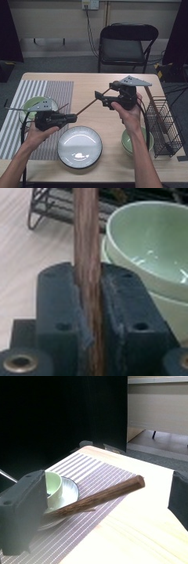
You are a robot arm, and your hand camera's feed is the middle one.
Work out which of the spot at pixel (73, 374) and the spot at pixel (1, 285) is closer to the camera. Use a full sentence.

From the camera's viewpoint, the closer of the spot at pixel (73, 374) and the spot at pixel (1, 285) is the spot at pixel (73, 374).

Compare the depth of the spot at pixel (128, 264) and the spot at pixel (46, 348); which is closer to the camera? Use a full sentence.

Depth-wise, of the spot at pixel (128, 264) and the spot at pixel (46, 348), the nearer is the spot at pixel (46, 348).

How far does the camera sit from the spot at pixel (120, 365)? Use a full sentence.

The depth at the spot at pixel (120, 365) is 7.9 cm.

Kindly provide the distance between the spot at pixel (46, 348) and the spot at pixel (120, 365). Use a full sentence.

Measured in 3D, the distance from the spot at pixel (46, 348) to the spot at pixel (120, 365) is 1.4 cm.

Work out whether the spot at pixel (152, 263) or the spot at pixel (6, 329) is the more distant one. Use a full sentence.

Given the spot at pixel (152, 263) and the spot at pixel (6, 329), the farther one from the lens is the spot at pixel (152, 263).

